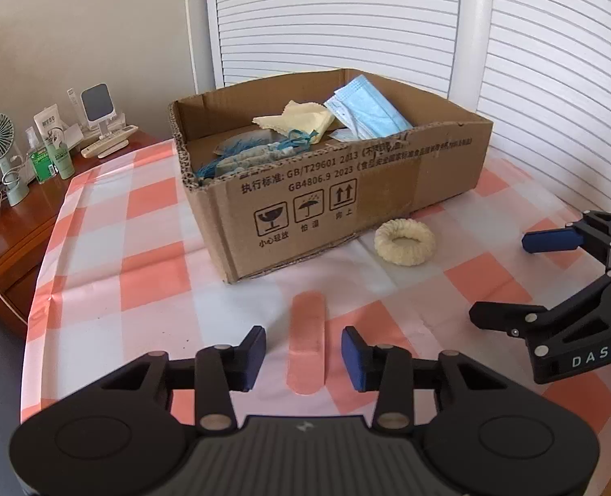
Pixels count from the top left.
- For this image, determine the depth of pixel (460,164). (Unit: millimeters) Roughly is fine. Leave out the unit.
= 227
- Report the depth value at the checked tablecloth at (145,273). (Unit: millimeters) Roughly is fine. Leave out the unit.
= 206
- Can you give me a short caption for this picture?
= A black gripper reaches for a pinkish strip on a checked tablecloth, in front of an open cardboard box.
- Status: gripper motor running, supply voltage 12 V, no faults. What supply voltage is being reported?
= 12 V
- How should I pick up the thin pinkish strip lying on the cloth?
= Grip it gently by its long sides and lift slowly so it doesn't bend or snag the cloth.
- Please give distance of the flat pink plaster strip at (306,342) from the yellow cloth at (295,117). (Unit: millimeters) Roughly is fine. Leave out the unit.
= 248
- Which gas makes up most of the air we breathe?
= Nitrogen
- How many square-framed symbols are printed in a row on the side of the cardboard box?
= Three
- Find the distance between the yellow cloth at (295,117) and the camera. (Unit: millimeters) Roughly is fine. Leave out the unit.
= 313
